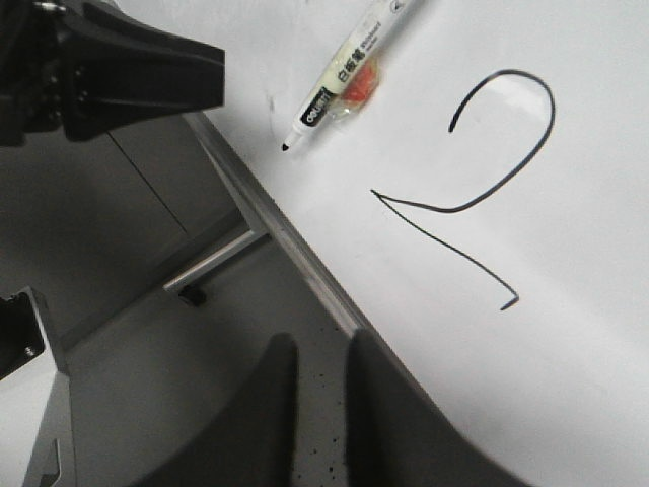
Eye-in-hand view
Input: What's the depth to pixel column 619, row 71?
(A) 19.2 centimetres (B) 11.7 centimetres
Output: A
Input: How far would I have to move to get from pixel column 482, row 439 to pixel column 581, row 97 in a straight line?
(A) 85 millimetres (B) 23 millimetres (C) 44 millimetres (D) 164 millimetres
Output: D
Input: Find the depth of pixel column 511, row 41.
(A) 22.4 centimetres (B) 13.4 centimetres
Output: A
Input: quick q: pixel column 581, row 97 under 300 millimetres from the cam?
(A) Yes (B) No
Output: A
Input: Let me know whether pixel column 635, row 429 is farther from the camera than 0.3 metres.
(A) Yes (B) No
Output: B
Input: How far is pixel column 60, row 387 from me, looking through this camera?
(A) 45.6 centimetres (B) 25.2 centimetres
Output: A
